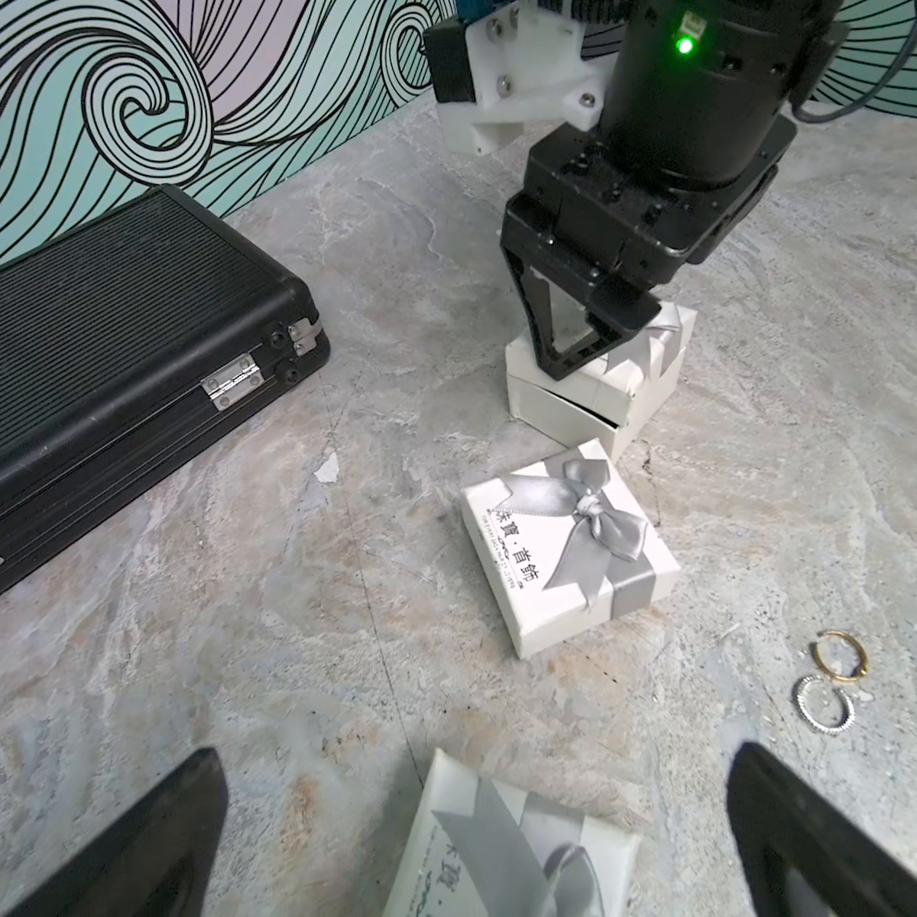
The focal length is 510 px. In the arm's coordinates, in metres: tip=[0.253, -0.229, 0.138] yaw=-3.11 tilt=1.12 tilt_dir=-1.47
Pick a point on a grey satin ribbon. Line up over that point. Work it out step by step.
Grey satin ribbon: pixel (516, 852)
Spot straight below the gripper: (515, 813)
Error right in the picture ~ 0.000 m
Error up in the picture ~ -0.010 m
Picture right, in the arm's axes = (cos(yaw), sin(yaw)) = (cos(-3.11), sin(-3.11)) = (-1.000, -0.032)
Picture up, in the arm's axes = (-sin(yaw), cos(yaw)) = (0.032, -1.000)
Move = error right * picture right + error up * picture up = 0.000 * (-1.000, -0.032) + (-0.010) * (0.032, -1.000) = (0.000, 0.010) m
Goal = tip + move = (0.253, -0.229) + (0.000, 0.010) = (0.253, -0.219) m
Distance to move = sqrt(0.000**2 + 0.010**2) = 0.010 m
Lined up already (within 0.02 m)? 0.010 < 0.02, so yes
